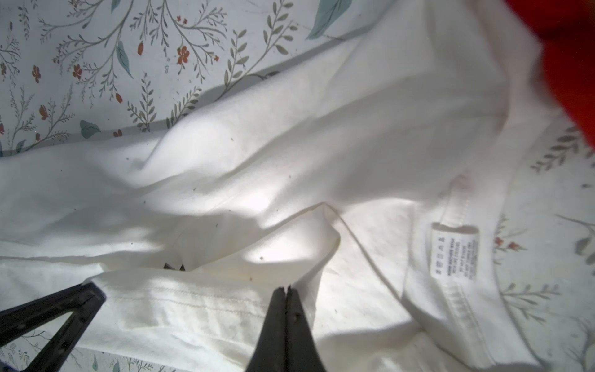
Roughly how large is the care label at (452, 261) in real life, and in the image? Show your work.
Real size ≈ 2.7 cm
Edge pixels: (451, 278), (455, 232)
Size in pixels = sqrt((455 - 451)^2 + (278 - 232)^2) = 46 px
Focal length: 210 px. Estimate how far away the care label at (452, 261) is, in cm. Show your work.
Depth = focal length * real size / size in pixels = 210 * 2.7 / 46 = 12.3 cm
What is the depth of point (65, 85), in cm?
22.4
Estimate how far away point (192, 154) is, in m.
0.158
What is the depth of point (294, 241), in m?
0.139
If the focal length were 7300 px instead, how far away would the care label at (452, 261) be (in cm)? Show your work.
Depth = focal length * real size / size in pixels = 7300 * 2.7 / 46 = 428.5 cm
